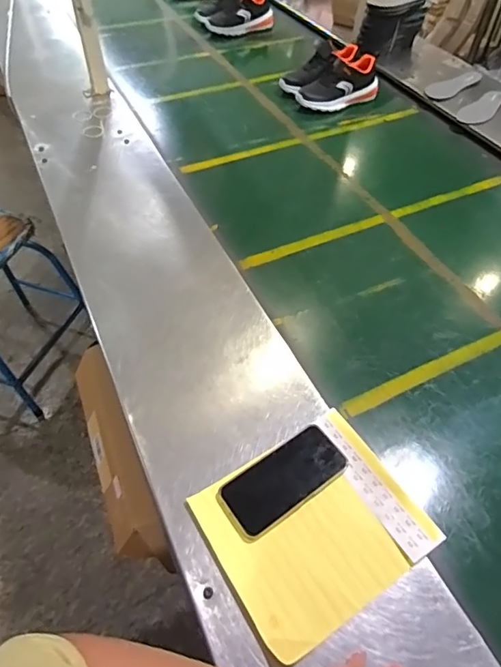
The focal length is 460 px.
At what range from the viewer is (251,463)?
60.8 cm

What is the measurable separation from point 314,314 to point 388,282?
0.17m

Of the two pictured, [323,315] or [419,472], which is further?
[323,315]

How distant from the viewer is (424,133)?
4.062ft

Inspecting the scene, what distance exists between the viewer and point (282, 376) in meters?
0.70

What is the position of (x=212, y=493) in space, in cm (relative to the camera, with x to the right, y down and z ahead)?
(-4.7, 20.1, 58.0)

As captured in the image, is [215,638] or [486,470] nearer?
[215,638]

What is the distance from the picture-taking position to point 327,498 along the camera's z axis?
1.906 ft

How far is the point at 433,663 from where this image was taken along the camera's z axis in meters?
0.48

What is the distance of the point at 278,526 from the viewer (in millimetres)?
559

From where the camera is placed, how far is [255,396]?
686mm

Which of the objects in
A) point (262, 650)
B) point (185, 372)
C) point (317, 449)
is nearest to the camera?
point (262, 650)

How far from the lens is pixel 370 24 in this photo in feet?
4.43

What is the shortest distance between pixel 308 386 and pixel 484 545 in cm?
29.8

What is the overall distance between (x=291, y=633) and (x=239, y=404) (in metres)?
0.29

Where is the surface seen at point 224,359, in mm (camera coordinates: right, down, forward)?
(-40, 41, 728)

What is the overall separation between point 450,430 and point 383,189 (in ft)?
2.83

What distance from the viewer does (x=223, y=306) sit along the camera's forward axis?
786 millimetres

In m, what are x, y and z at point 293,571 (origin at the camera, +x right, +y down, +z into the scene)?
(0.049, 0.274, 0.532)

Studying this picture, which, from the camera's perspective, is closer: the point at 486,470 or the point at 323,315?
the point at 486,470

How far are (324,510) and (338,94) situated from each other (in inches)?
42.59

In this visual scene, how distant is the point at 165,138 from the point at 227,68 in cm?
44.0

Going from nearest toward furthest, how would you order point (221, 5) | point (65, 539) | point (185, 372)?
point (185, 372) → point (65, 539) → point (221, 5)
